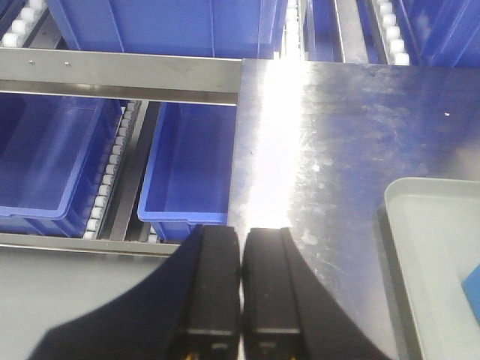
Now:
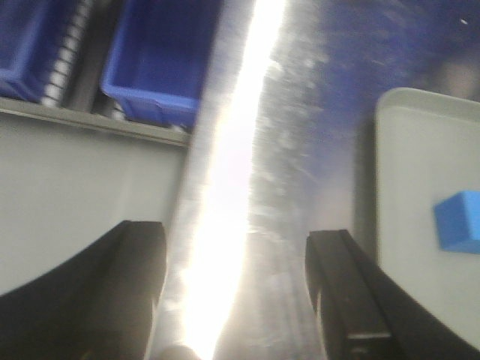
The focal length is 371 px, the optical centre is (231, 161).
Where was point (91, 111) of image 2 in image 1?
[127, 239]
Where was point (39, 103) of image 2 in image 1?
[80, 237]
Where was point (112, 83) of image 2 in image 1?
[147, 209]
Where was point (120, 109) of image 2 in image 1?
[154, 233]
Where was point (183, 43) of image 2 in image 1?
[206, 165]
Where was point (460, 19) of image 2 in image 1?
[444, 113]
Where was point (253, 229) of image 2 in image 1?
hidden
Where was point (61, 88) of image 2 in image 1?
[98, 219]
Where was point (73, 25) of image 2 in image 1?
[109, 163]
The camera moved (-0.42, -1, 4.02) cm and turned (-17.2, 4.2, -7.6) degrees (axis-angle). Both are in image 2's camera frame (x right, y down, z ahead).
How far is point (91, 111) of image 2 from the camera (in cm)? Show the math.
Same point in image 1: (127, 239)
Lens distortion: small
Corrected for the turn = (127, 239) rotated by (17.2, -4.2, 7.6) degrees = (96, 111)
Shift in x = 96 - 91 = 5 px, too small to triangulate
Depth ≈ 86.1 cm
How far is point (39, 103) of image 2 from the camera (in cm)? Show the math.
Same point in image 1: (80, 237)
Lens distortion: small
Corrected for the turn = (80, 237) rotated by (17.2, -4.2, 7.6) degrees = (47, 102)
Shift in x = 47 - 39 = 8 px, too small to triangulate
Depth ≈ 84.8 cm
